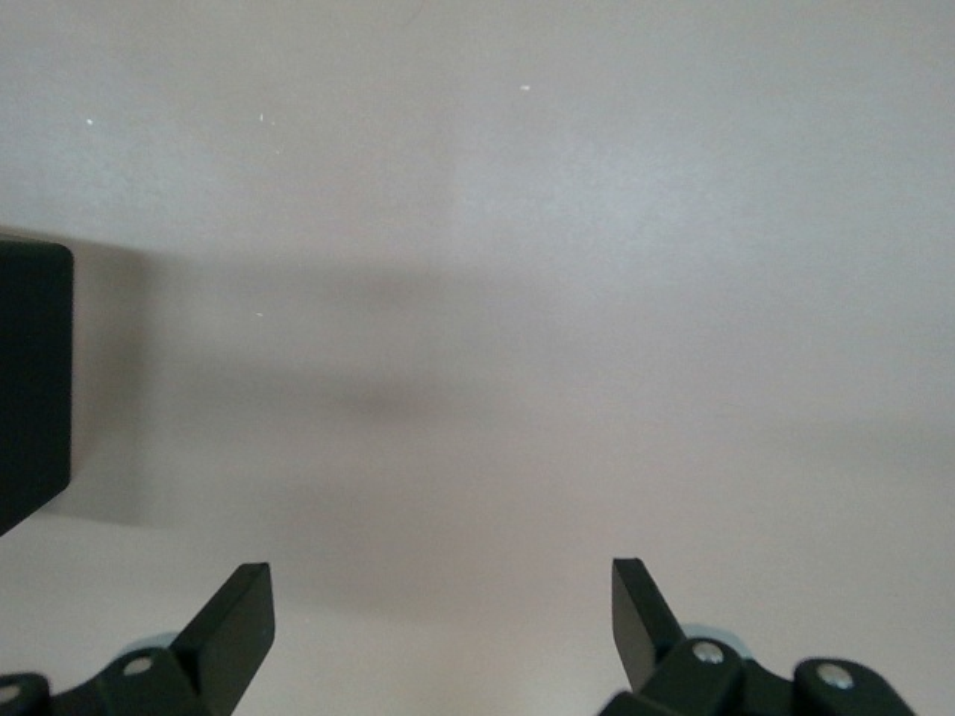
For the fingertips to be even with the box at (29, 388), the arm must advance 28.9 cm.
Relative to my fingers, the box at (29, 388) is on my left.
